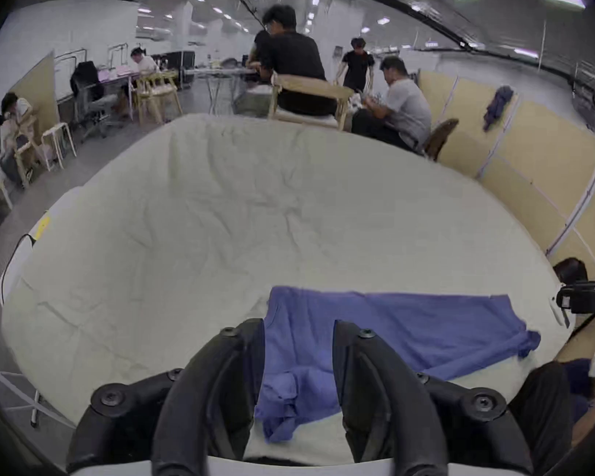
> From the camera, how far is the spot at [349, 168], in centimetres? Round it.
Roughly 62 centimetres
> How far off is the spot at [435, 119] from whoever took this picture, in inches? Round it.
Roughly 77 inches
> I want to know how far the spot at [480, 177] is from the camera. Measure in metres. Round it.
Roughly 1.36 metres
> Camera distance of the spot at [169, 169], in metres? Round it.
Roughly 0.44 metres
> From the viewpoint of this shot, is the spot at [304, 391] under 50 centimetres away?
Yes
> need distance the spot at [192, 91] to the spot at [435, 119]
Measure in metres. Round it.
Roughly 5.76 metres
